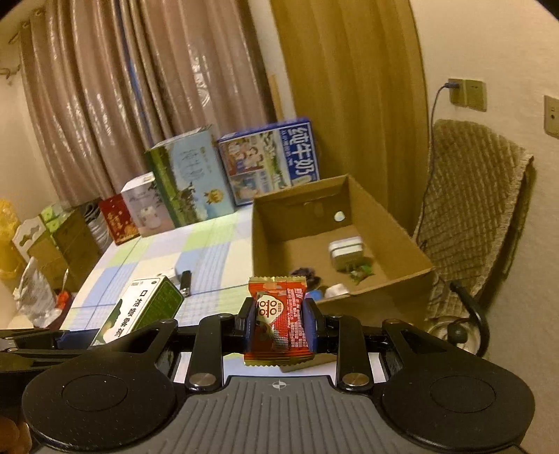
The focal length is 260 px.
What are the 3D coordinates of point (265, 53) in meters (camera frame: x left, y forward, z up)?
(0.065, 1.171, 1.032)

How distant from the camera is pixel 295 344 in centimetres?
13.0

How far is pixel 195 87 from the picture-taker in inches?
52.91

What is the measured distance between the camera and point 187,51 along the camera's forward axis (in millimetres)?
1215

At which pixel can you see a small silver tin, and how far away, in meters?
(344, 250), 0.453 meters

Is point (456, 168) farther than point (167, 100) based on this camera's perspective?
No

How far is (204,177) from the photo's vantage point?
733 millimetres

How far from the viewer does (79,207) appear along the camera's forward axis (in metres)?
1.46

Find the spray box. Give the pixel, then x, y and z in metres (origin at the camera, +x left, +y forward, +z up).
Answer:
(139,313), at (0.107, 0.180, -0.056)

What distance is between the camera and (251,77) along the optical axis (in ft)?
4.41

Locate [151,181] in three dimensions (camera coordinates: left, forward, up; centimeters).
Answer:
(38.2, 71.6, 18.4)

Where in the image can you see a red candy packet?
(279,323)

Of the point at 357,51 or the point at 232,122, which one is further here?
the point at 232,122

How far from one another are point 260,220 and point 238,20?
140.6 cm

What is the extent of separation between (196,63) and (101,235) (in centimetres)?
127.2

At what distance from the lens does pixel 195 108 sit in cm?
142.6

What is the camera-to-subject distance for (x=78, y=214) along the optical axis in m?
1.28

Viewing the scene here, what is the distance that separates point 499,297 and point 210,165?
0.99 meters

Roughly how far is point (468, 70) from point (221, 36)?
1.37 metres

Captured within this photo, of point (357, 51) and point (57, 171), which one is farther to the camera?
point (57, 171)
